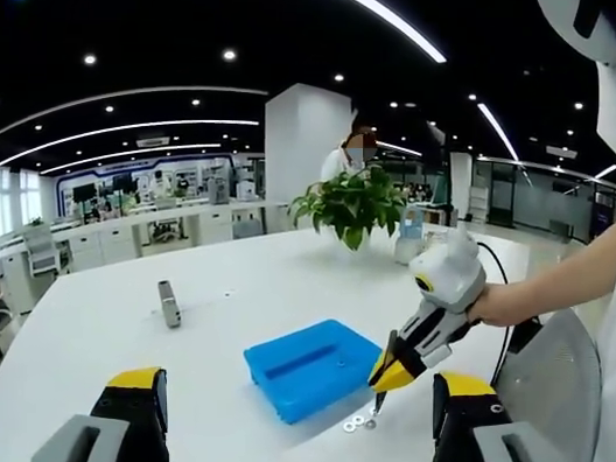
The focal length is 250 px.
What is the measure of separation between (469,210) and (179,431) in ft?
21.10

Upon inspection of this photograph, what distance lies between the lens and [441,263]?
0.737 feet

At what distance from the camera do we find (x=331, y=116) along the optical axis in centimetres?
318.8

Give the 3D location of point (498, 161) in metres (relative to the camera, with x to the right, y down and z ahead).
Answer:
(4.557, -1.798, 4.451)

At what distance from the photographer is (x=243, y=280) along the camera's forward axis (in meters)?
0.69

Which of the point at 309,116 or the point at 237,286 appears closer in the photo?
the point at 237,286

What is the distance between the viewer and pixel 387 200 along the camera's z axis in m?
0.76

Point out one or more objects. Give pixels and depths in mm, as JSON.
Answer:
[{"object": "washers", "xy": [357, 424], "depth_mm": 230}]

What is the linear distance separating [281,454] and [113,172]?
6.27 m

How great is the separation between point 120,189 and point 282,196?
3467 millimetres

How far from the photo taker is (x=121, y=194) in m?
3.92

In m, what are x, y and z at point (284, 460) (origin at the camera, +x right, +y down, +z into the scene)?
(-0.025, 0.245, 0.179)

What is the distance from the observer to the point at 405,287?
62.8 cm

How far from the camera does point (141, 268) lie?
2.504ft

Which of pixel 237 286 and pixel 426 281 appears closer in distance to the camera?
pixel 426 281

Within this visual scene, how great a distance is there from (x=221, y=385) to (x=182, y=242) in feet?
13.75

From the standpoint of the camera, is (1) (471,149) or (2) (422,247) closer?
(2) (422,247)

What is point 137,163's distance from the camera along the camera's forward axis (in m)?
4.51
